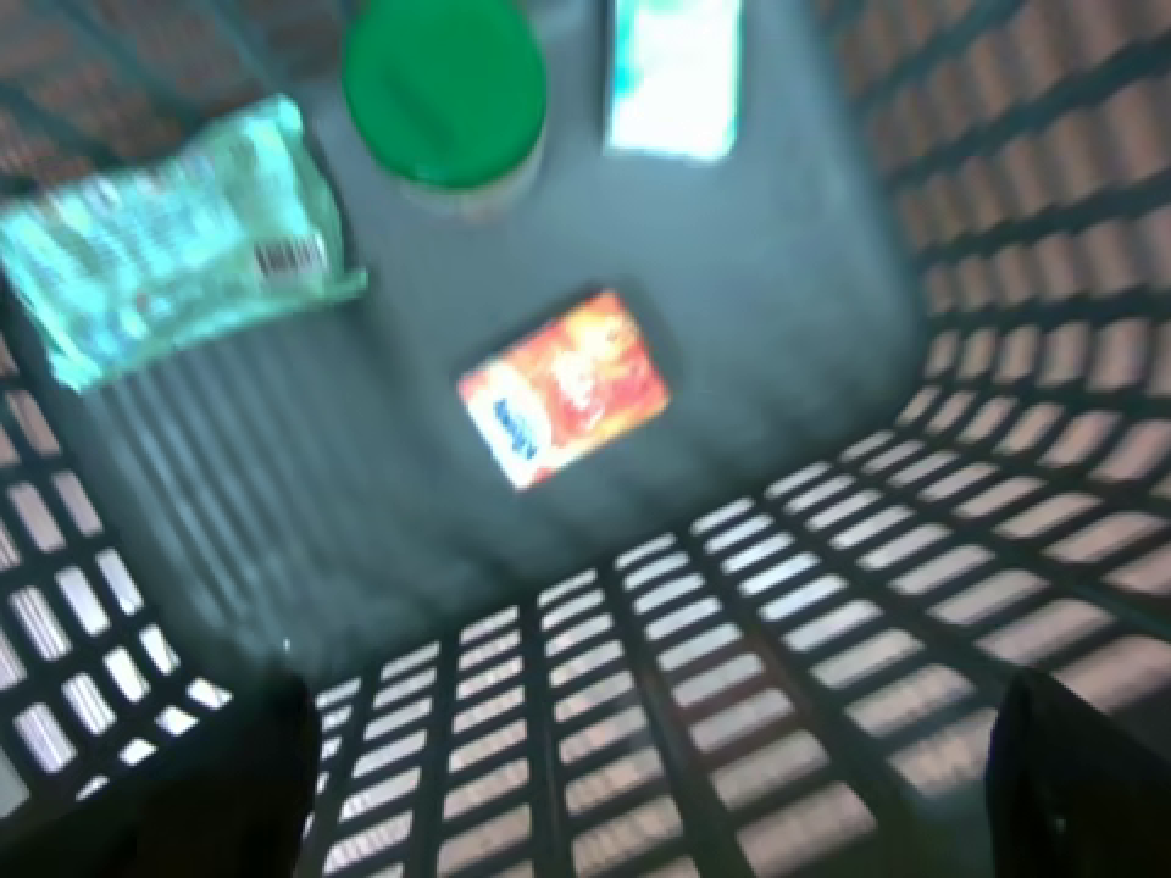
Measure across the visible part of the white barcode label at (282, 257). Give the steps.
Real size ≈ 2.6 cm
Opposite edges: (257, 261), (325, 252)
Size in pixels = sqrt((325 - 257)^2 + (261 - 252)^2) = 69 px
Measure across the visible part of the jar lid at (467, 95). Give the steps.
Real size ≈ 6.3 cm
Opposite edges: (345, 95), (545, 95)
Size in pixels = 545 - 345 = 200 px
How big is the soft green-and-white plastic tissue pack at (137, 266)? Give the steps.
Real size ≈ 12.0 cm
Opposite edges: (29, 309), (331, 190)
Size in pixels = sqrt((331 - 29)^2 + (309 - 190)^2) = 325 px
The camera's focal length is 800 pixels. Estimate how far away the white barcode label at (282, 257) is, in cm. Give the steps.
Distance from the camera = focal length * real size / size in pixels = 800 * 2.6 / 69 = 30.1 cm
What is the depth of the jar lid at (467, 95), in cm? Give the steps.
Distance from the camera = focal length * real size / size in pixels = 800 * 6.3 / 200 = 25.2 cm
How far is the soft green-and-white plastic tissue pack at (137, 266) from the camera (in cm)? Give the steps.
Distance from the camera = focal length * real size / size in pixels = 800 * 12.0 / 325 = 29.5 cm
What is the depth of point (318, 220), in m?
0.316
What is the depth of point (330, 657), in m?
0.351
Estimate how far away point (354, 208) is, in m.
0.332
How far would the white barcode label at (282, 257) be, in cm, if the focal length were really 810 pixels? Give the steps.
Distance from the camera = focal length * real size / size in pixels = 810 * 2.6 / 69 = 30.5 cm
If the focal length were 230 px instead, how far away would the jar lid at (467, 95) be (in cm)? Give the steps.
Distance from the camera = focal length * real size / size in pixels = 230 * 6.3 / 200 = 7.2 cm
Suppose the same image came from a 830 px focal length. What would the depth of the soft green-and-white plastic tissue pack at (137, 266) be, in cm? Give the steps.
Distance from the camera = focal length * real size / size in pixels = 830 * 12.0 / 325 = 30.6 cm
